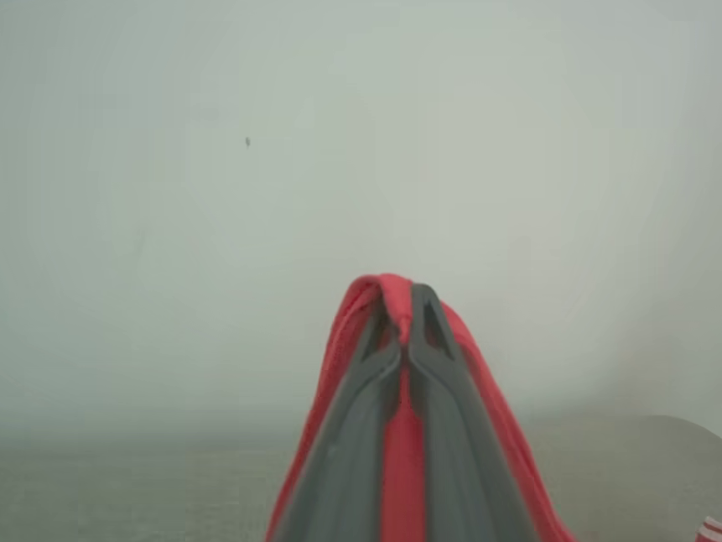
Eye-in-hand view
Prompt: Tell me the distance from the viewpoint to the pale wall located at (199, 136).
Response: 39.1cm

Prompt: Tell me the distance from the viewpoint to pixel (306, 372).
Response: 50.8cm

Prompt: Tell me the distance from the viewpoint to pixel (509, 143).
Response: 46.8cm

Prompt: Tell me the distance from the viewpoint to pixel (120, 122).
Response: 37.3cm

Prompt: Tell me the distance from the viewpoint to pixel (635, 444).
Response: 50.2cm

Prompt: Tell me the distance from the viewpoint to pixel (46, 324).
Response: 41.6cm

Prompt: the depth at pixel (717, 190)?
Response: 57.5cm

